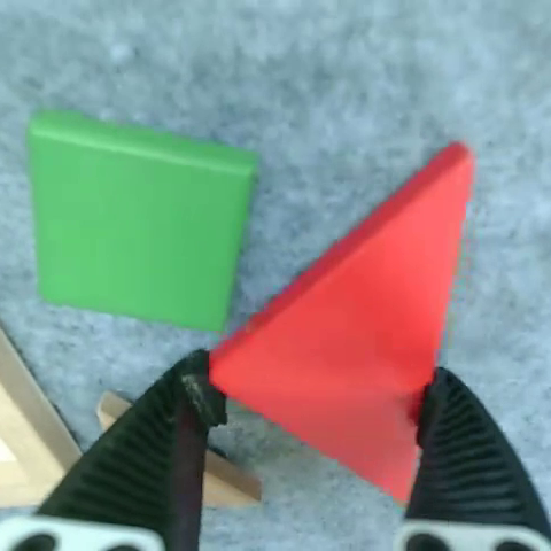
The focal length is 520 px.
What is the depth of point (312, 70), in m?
0.082
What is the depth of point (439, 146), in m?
0.089
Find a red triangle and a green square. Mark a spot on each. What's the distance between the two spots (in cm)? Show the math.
Red triangle: pixel (357, 334), depth ≈ 10.0 cm
Green square: pixel (138, 218), depth ≈ 8.6 cm
Gap across the image ≈ 4.3 cm
Depth gap = 10.0 - 8.6 = 1.4 cm
Straight-line distance = sqrt(gap across the image^2 + depth gap^2) = sqrt(4.3^2 + 1.4^2) = 4.5 cm
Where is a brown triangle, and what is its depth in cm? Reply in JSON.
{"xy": [223, 473], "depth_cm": 13.0}
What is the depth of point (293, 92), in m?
0.084
